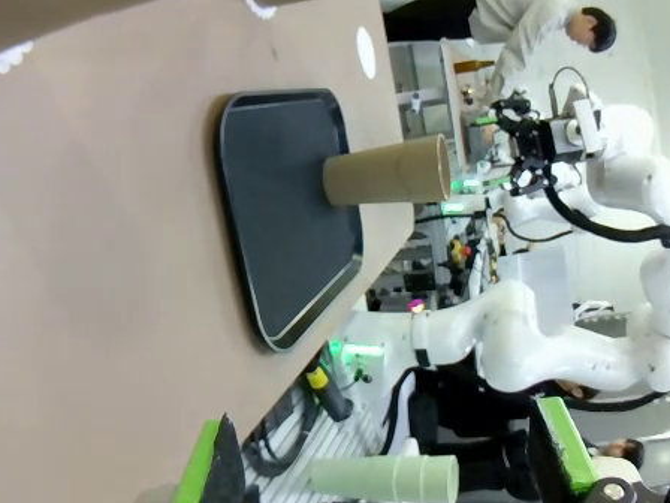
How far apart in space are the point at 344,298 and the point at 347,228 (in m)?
0.10

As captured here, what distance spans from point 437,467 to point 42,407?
2.386 feet

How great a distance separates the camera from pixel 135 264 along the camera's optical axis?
0.37 meters

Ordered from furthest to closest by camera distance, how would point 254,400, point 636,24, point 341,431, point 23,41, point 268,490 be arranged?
1. point 636,24
2. point 341,431
3. point 268,490
4. point 254,400
5. point 23,41

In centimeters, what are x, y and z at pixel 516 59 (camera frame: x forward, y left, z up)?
(219.3, -79.1, 83.4)

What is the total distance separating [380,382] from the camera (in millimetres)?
1095

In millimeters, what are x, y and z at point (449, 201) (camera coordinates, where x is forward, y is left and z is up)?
(2632, -560, 244)

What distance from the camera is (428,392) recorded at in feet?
8.96

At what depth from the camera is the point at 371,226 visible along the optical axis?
2.949ft

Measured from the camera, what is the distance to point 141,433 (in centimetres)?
36.0

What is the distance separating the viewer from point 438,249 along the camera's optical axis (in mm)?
2518

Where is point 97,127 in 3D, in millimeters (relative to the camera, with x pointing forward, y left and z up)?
(343, 162, 82)

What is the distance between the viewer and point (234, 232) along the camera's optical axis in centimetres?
48.7

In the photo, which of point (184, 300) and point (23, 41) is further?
point (184, 300)

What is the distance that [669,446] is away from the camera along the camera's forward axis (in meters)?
3.45

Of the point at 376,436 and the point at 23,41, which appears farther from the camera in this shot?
the point at 376,436

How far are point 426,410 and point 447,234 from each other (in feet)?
2.89

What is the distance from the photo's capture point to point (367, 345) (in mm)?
1079

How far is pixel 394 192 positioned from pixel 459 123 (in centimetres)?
182.1

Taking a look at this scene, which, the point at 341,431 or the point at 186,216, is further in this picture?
the point at 341,431

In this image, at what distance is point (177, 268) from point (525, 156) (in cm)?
57.0

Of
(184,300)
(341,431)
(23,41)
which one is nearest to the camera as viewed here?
(23,41)

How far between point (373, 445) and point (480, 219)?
169.6 centimetres
